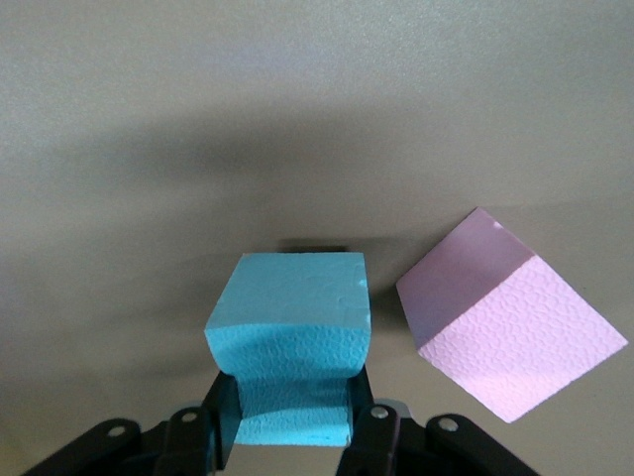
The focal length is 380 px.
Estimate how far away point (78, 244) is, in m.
0.207
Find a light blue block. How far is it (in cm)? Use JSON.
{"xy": [287, 329], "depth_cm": 12.8}
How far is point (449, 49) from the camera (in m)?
0.166
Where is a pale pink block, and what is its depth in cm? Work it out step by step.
Pixel: (513, 344)
Opposite edges: (450, 377), (553, 270)
Size in pixels = √((553 - 450)² + (377 - 270)²) = 149 px
Physical size ≈ 5.8 cm
Depth = focal length × physical size / size in pixels = 380 × 5.8 / 149 = 14.8 cm
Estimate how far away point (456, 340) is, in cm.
15.0
